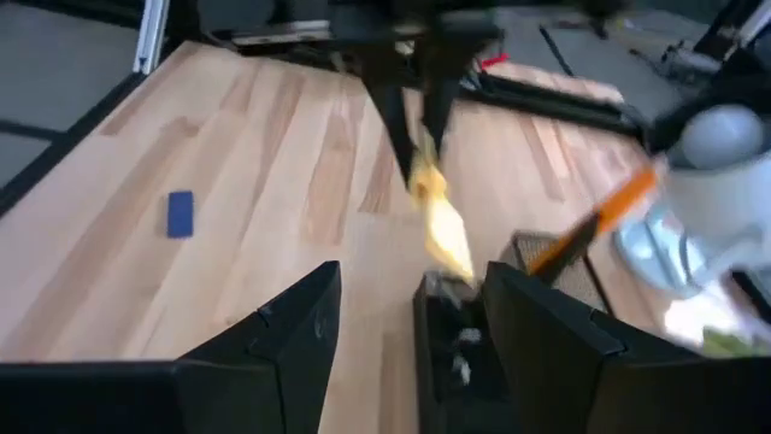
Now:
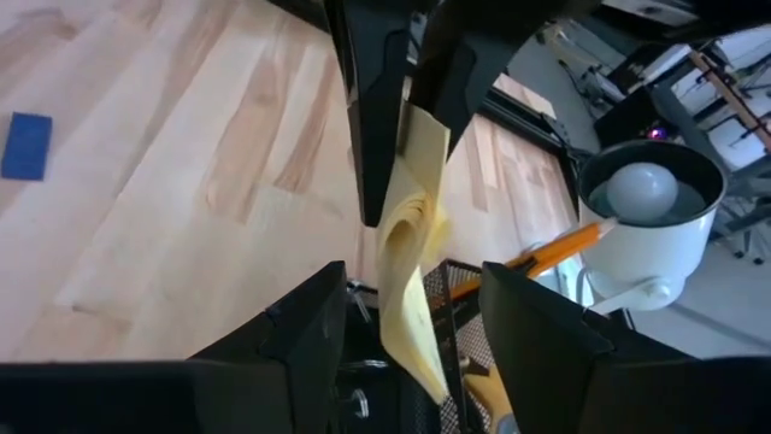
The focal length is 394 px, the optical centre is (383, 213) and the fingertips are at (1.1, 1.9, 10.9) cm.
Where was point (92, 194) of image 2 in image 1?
[225, 241]
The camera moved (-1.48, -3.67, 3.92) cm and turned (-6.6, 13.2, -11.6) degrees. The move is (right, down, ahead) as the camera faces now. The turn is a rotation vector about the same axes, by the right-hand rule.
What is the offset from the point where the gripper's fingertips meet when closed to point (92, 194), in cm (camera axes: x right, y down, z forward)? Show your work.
Match in image 1: (225, 241)
Lens distortion: small
Corrected for the turn = (225, 241) rotated by (6.6, -13.2, 11.6) degrees = (108, 149)
Parallax in y = 149 - 194 = -45 px
Pixels from centre = 149 - 213 = -64 px
Depth = (focal length * move down - pixels from centre * move ahead) / parallax = (394 * (-3.67) - (-64) * 3.92) / (-45) = (-1445.98 - (-250.88)) / (-45) = -1195.1 / (-45) = 26.6 cm
Right of the camera ~ -19.9 cm
Down from the camera ~ -1.3 cm
From the fingertips = (right, down, depth) - fingertips = (-19.9, -1.3, 26.6) - (1.1, 1.9, 10.9) = (-21.0, -3.2, 15.7) cm
Would the fingertips close on that exact spot? no
